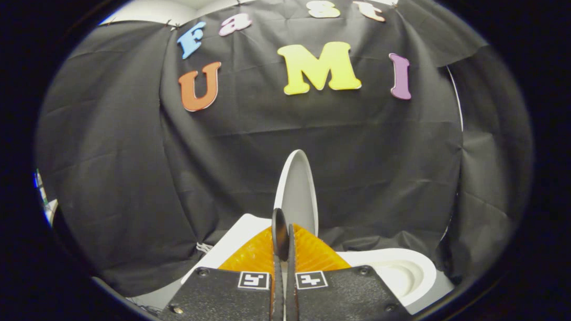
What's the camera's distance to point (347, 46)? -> Around 0.646 meters.
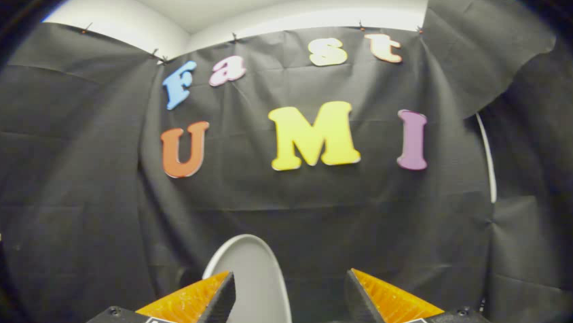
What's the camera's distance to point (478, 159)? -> Around 0.709 meters.
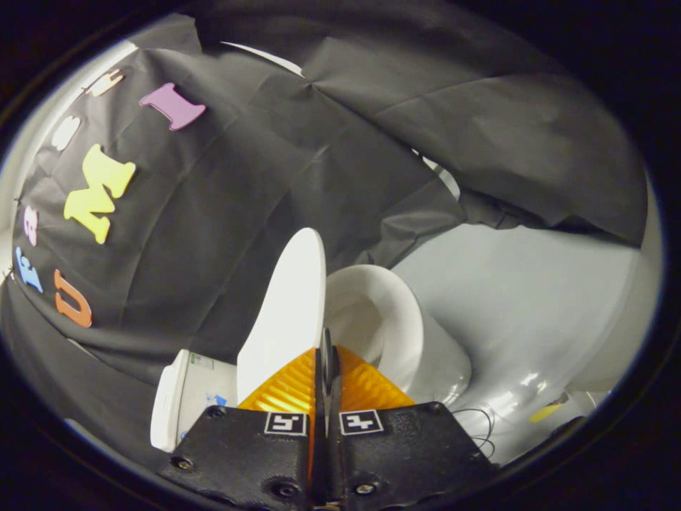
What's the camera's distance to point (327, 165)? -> Around 0.844 meters.
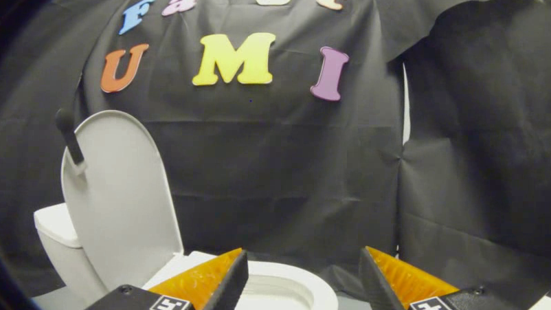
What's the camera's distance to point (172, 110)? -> Around 1.006 meters.
